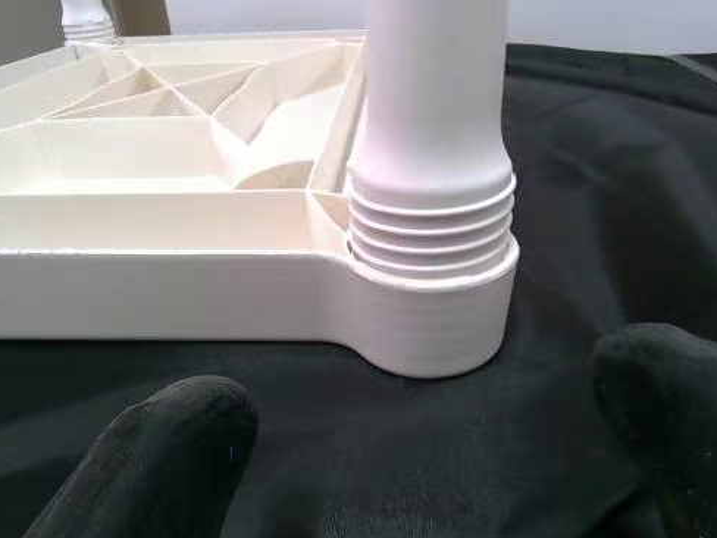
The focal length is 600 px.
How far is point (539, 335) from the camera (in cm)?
18.3
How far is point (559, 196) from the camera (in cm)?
25.7
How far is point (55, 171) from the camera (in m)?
0.281
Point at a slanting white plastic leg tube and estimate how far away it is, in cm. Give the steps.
Pixel: (87, 21)
Opposite edges: (63, 12), (104, 6)
Apparent size = sqrt((104 - 63)**2 + (12 - 6)**2) = 41 px
Real size ~ 3.3 cm
Distance from the camera = focal length * real size / apparent size = 600 * 3.3 / 41 = 48.3 cm
